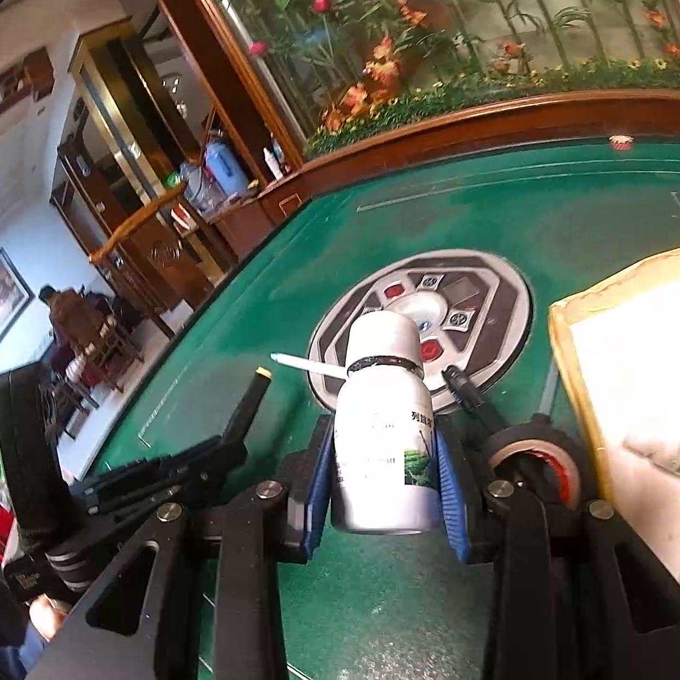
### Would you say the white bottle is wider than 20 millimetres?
yes

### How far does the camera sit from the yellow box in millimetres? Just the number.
143

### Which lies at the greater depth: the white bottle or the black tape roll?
black tape roll

